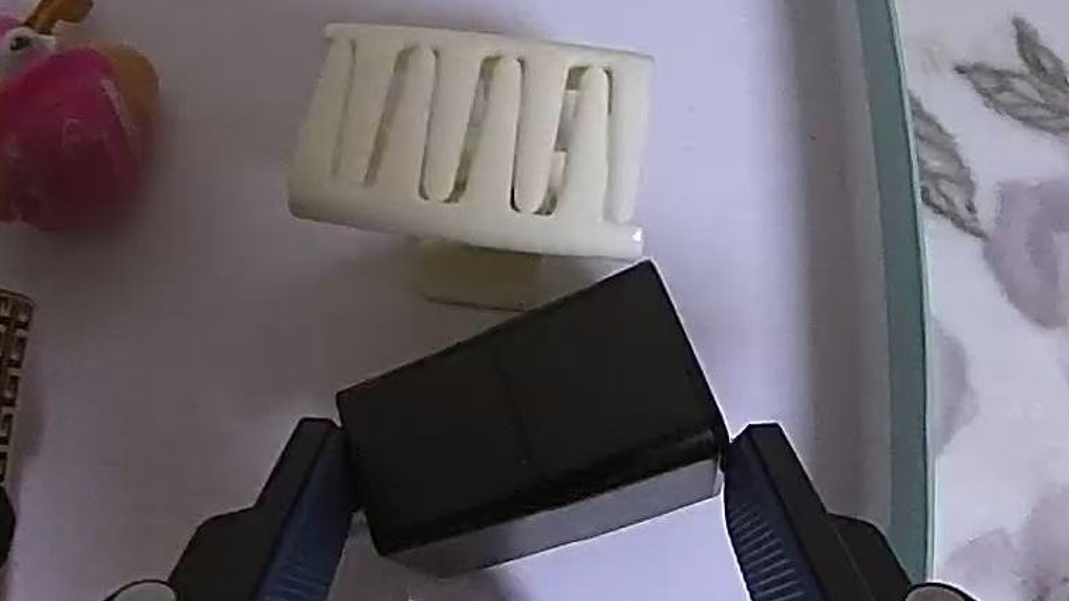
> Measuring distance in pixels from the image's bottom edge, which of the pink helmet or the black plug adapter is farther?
The pink helmet.
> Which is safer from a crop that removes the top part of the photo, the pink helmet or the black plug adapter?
The black plug adapter.
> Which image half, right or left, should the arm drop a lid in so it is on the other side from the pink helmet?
Right.
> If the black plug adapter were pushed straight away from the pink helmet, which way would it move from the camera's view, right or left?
Right.
